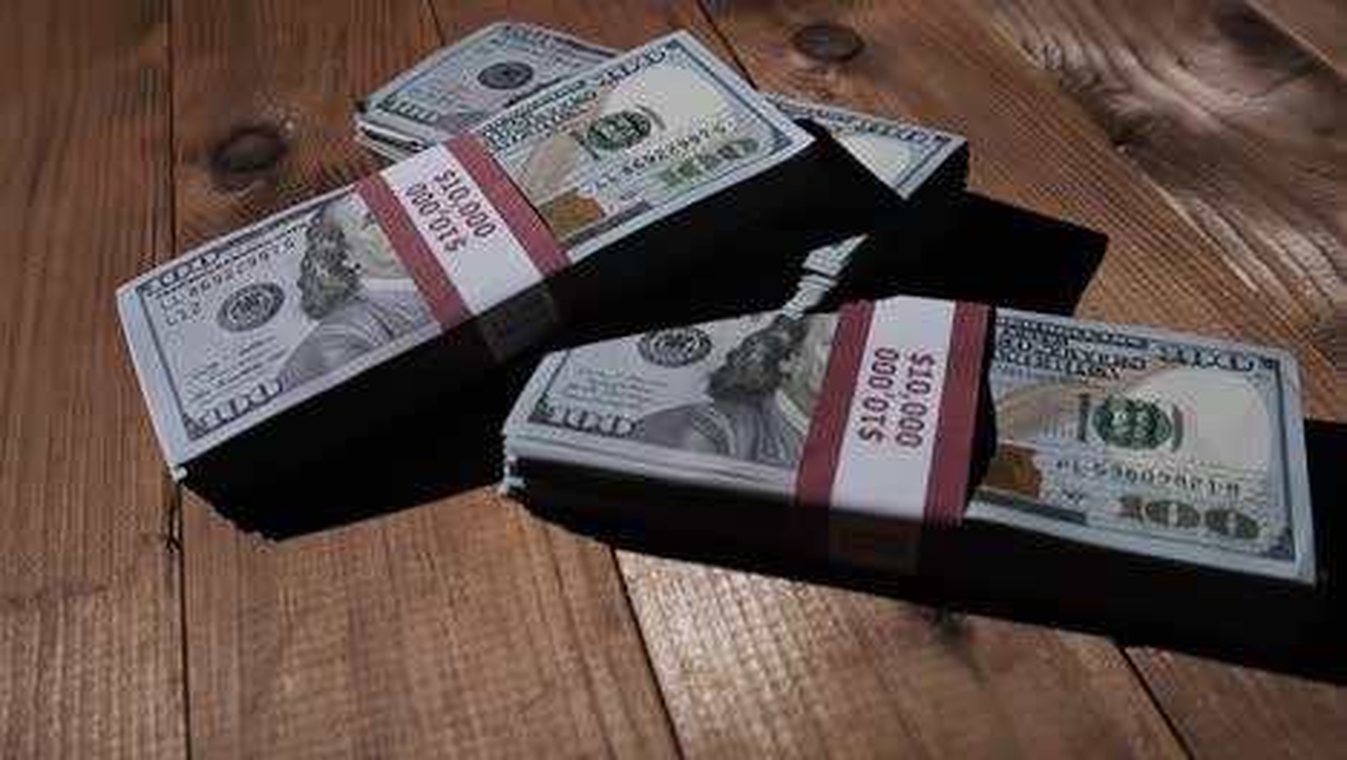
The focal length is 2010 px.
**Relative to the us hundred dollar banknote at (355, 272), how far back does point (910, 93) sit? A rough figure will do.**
The front-to-back separation from the us hundred dollar banknote at (355, 272) back to point (910, 93) is 81 millimetres.

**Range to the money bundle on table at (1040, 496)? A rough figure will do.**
The money bundle on table at (1040, 496) lies at roughly 373 millimetres from the camera.

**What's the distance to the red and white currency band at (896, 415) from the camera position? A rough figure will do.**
The camera is separated from the red and white currency band at (896, 415) by 387 millimetres.

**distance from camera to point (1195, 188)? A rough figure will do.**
The range from the camera to point (1195, 188) is 467 millimetres.

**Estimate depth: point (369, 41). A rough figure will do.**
The estimated depth of point (369, 41) from the camera is 536 millimetres.

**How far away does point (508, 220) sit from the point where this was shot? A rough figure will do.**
The camera is separated from point (508, 220) by 425 millimetres.

